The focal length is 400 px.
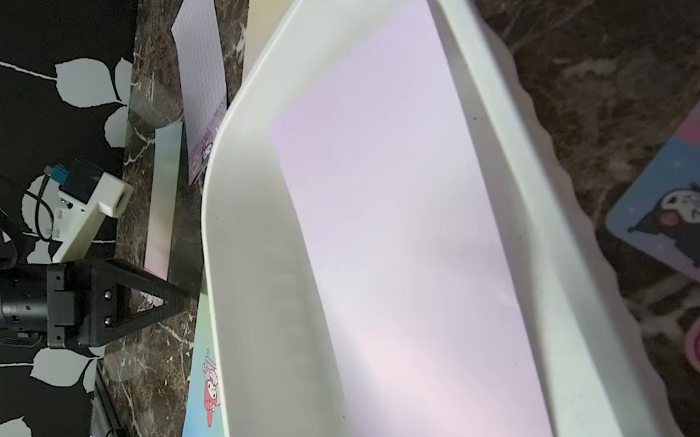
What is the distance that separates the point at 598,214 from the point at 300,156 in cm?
12.3

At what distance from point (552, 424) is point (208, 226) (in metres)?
0.167

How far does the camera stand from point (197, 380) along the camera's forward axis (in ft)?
1.164

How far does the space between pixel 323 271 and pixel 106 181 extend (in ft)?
0.772

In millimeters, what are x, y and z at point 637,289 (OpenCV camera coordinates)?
(87, 22, 139)

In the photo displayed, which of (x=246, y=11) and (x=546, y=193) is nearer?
(x=546, y=193)

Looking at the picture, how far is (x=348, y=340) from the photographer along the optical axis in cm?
19.8

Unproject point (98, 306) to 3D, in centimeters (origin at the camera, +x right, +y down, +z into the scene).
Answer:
(-20.9, 6.7, 30.1)

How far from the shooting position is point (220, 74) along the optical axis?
0.384 meters

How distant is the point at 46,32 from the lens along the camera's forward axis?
60.6 centimetres

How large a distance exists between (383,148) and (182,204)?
317 mm

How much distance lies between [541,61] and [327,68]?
8.3cm

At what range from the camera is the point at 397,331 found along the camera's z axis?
18.0 centimetres

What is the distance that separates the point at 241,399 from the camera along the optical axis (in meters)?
0.180

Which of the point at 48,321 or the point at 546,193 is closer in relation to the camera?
the point at 546,193

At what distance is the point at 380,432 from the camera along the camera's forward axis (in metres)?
0.188

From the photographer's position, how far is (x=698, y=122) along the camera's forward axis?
137mm

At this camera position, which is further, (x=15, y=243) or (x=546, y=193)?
(x=15, y=243)

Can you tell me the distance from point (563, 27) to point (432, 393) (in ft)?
0.450

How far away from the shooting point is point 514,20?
0.599 feet

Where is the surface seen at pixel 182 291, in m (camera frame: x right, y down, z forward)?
(-0.155, 0.063, 0.348)

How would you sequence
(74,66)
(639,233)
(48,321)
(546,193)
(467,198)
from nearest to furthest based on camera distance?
(546,193) → (639,233) → (467,198) → (48,321) → (74,66)

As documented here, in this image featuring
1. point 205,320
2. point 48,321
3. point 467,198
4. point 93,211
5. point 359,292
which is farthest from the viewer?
point 205,320
